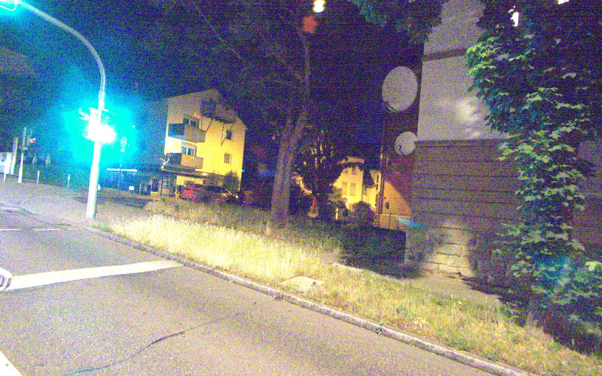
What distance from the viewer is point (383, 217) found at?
2199cm

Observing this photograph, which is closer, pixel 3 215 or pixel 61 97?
pixel 3 215

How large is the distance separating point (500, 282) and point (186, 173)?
1158 inches

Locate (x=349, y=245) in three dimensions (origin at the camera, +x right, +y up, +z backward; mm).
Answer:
(1449, -1448, -9521)

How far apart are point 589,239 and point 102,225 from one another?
35.0ft

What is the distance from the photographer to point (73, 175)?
2456 centimetres

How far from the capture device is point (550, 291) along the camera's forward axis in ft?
12.2

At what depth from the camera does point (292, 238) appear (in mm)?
9668

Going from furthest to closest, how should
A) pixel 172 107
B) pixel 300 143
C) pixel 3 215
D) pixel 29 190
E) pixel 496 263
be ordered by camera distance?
1. pixel 172 107
2. pixel 29 190
3. pixel 300 143
4. pixel 3 215
5. pixel 496 263

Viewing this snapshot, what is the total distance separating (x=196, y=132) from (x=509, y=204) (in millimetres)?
29090

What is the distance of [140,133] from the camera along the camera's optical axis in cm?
3135

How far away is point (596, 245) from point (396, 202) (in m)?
15.5

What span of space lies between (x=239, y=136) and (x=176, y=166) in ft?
31.7

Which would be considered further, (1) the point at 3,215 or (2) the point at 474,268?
(1) the point at 3,215

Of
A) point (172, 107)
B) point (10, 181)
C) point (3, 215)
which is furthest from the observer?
point (172, 107)

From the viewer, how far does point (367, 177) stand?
1731 inches

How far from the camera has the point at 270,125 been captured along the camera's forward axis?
74.7 feet

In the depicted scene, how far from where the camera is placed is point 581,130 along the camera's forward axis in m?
3.62

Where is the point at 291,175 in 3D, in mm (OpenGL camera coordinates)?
(-447, 775, -12223)

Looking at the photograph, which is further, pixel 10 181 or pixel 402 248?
pixel 10 181

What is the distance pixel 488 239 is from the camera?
21.1 feet

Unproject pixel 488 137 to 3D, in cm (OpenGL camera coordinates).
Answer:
(400, 122, -664)

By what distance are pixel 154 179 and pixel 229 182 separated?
23.9 feet
